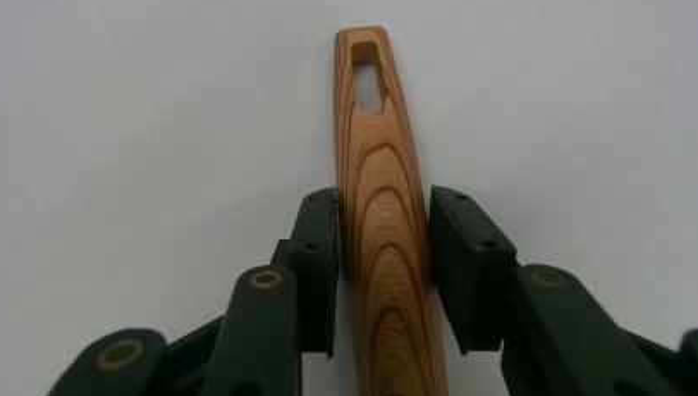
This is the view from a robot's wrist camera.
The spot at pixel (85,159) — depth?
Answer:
11.8 centimetres.
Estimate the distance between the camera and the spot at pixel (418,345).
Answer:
8.0 centimetres.
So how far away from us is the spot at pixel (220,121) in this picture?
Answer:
11.7 centimetres.
